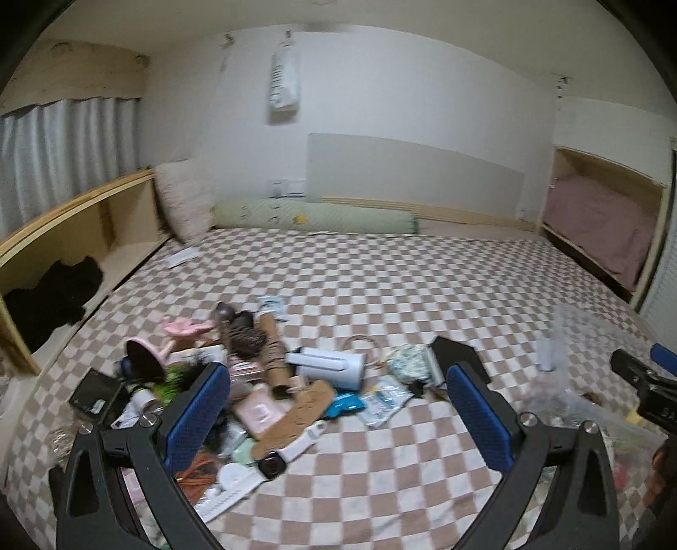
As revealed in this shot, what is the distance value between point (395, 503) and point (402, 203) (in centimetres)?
116.3

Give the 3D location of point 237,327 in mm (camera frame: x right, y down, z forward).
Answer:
(-199, 75, 499)

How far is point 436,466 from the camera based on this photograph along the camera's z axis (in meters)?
0.307

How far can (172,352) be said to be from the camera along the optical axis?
425mm

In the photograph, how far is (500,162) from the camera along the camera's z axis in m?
1.036

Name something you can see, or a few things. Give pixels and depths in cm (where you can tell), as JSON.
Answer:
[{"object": "white smartwatch", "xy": [288, 453], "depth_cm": 32.2}, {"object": "white cylinder", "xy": [330, 366], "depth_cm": 42.5}, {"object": "black notebook", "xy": [457, 356]}, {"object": "checkered bed", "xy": [423, 288], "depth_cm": 74.0}, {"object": "cardboard tube", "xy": [273, 351], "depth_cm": 45.7}, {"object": "pink case", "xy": [258, 413], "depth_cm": 35.9}]

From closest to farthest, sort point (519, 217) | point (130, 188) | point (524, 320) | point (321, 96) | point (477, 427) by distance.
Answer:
point (477, 427) < point (524, 320) < point (130, 188) < point (321, 96) < point (519, 217)

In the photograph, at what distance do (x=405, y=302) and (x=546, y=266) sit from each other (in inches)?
32.24

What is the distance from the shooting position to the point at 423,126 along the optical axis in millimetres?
958

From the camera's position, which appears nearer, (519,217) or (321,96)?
(321,96)

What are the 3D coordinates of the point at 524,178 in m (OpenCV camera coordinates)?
(1.066, -0.626, 1.075)

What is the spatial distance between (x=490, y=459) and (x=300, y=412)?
34.4 centimetres

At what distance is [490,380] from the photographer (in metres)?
0.414

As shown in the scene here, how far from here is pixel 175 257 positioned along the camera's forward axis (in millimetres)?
770

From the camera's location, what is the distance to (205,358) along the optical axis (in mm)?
375

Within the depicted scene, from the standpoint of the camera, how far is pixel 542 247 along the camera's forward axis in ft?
3.510

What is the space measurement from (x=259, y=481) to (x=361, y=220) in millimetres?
981

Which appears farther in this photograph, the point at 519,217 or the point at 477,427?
the point at 519,217
